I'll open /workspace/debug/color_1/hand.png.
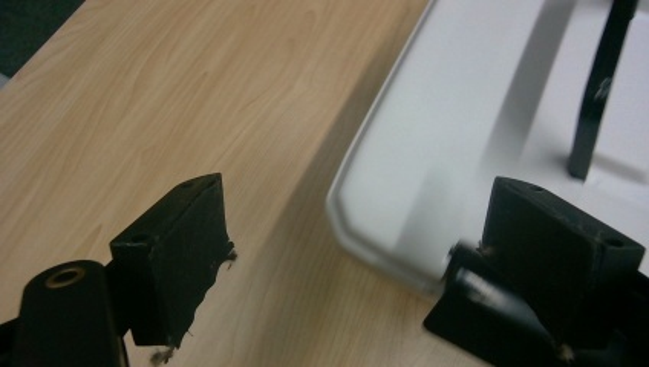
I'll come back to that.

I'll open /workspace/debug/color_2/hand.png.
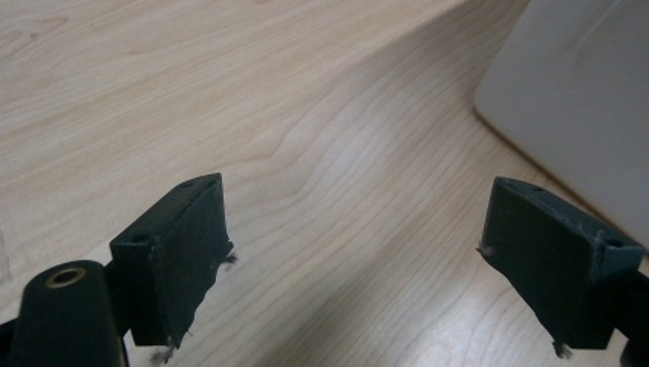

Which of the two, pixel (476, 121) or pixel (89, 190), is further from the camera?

pixel (476, 121)

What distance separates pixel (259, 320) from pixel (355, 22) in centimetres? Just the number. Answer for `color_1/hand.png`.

30.7

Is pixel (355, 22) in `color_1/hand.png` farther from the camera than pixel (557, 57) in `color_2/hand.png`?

Yes

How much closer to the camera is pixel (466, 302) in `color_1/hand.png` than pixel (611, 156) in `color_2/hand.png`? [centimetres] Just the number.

2.6

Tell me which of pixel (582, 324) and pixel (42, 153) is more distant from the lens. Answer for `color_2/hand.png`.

pixel (42, 153)

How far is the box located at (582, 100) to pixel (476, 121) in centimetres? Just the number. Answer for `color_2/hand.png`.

5.5

